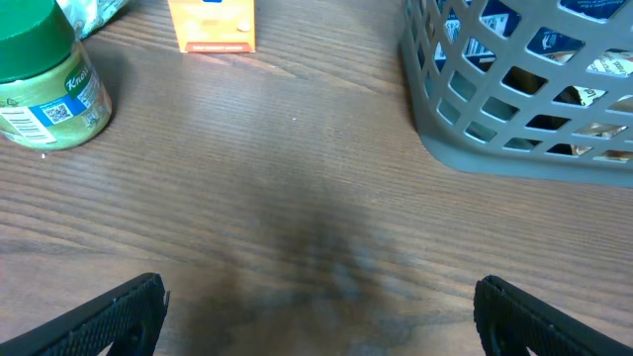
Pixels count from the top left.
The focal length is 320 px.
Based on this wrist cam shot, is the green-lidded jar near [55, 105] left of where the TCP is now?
yep

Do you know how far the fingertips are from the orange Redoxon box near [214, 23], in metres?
0.256 m

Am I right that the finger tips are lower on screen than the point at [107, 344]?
nope

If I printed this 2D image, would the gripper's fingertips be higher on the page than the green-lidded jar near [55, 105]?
nope

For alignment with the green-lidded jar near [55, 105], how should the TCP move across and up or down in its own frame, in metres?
left: 0.158 m, up: 0.028 m

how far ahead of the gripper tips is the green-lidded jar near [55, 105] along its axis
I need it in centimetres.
12.0 cm

